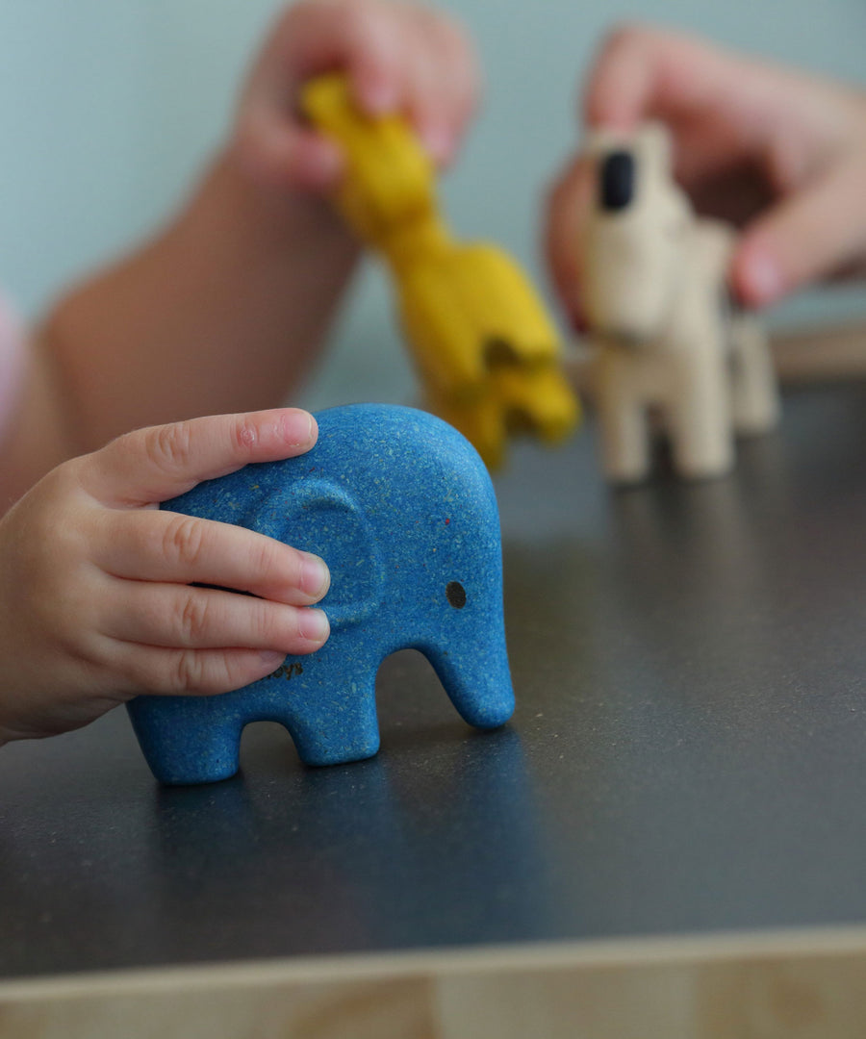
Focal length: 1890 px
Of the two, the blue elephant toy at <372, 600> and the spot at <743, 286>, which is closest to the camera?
blue elephant toy at <372, 600>
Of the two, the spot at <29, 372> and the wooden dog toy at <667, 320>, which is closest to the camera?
wooden dog toy at <667, 320>
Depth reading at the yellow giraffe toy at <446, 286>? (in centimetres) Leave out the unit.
49.0
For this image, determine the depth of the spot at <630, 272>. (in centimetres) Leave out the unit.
48.3
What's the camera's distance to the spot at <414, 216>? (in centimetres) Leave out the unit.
51.3
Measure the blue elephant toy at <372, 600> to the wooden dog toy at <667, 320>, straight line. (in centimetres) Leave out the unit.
21.7
